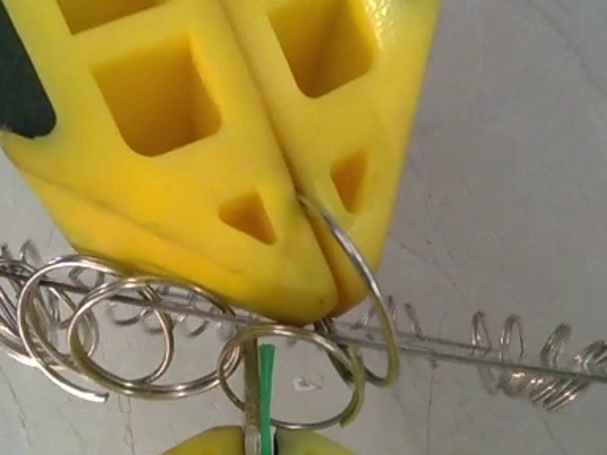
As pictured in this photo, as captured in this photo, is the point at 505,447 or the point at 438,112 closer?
the point at 505,447

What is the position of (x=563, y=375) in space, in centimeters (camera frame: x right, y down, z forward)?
(10.5, 6.0, 26.2)

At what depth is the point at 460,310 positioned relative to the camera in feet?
0.903

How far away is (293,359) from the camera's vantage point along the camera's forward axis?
0.255 metres

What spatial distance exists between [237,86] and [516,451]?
23.1 centimetres

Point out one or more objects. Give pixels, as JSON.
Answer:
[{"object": "green-headed key", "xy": [263, 375]}]

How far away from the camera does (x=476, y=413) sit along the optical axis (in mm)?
254

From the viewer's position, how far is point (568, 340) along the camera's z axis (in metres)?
0.274

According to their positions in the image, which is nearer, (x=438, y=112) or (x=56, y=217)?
(x=56, y=217)

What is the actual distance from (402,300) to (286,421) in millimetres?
73

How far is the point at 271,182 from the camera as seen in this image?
0.209 ft

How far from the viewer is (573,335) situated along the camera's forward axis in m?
0.276

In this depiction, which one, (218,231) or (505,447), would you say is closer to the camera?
(218,231)

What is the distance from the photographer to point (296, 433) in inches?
3.49

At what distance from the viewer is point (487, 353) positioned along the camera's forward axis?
10.47 inches

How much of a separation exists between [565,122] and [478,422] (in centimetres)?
16.9

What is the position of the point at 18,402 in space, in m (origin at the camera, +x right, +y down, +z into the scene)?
(-0.111, 0.068, 0.233)

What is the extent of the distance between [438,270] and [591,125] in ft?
0.411
